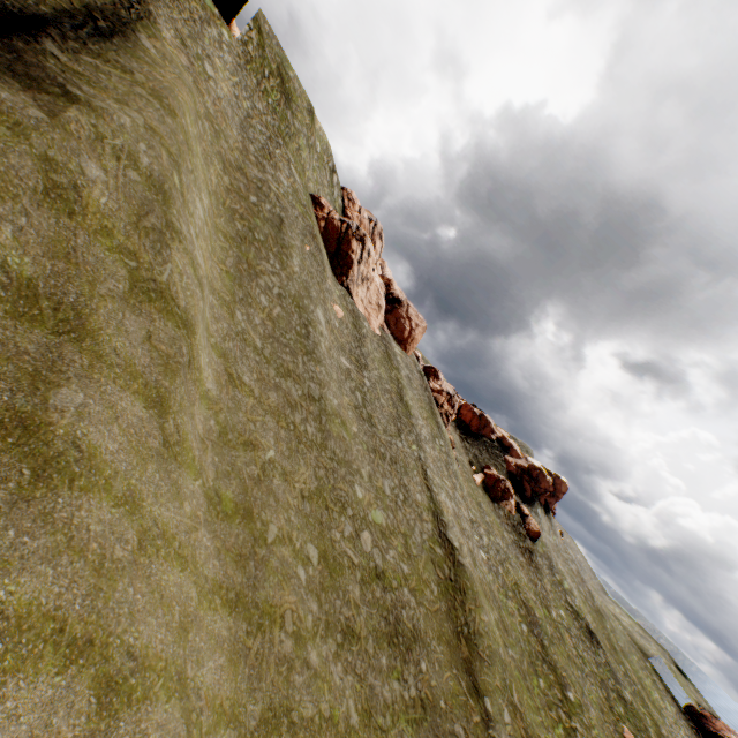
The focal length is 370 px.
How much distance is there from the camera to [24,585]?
7.09 m

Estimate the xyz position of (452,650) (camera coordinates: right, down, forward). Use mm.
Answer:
(5838, 19687, 25766)

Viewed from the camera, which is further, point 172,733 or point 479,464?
point 479,464

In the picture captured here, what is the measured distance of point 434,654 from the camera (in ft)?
78.8

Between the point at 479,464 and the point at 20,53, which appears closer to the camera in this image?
the point at 20,53

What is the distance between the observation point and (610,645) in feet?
197

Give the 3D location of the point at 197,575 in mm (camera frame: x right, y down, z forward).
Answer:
(-5710, 6902, 12305)

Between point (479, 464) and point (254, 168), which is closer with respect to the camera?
point (254, 168)

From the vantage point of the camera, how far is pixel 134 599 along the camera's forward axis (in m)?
9.18

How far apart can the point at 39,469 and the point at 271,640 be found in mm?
11536

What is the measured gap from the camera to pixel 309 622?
17.3 meters

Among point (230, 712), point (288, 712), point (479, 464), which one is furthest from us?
point (479, 464)

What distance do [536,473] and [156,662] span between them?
6917 centimetres

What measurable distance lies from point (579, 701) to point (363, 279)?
52.8 m

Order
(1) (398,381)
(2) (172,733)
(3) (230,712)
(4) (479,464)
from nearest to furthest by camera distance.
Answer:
(2) (172,733) → (3) (230,712) → (1) (398,381) → (4) (479,464)

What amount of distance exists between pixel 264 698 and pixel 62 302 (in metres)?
14.9

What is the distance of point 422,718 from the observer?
20453 mm

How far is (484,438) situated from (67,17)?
70122 mm

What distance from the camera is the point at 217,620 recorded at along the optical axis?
12.7m

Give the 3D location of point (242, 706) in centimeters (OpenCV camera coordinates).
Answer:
(-429, 1145, 1252)

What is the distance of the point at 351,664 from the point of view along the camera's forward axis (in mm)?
18406

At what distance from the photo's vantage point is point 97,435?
941 cm

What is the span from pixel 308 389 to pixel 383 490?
10.6 meters
